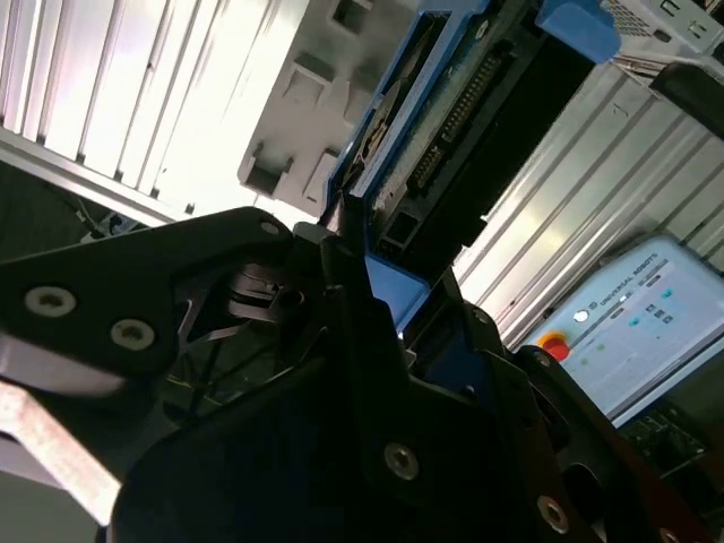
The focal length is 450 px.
Depth reading at the spot at pixel (x=191, y=148)?
1. 466 millimeters
2. 829 millimeters
Answer:
1
Depth reading at the disk located at (x=442, y=126)?
1. 61 millimeters
2. 119 millimeters
Answer:
2
Depth reading at the spot at pixel (x=222, y=300)?
1. 1006 millimeters
2. 104 millimeters
3. 471 millimeters
4. 221 millimeters
Answer:
2
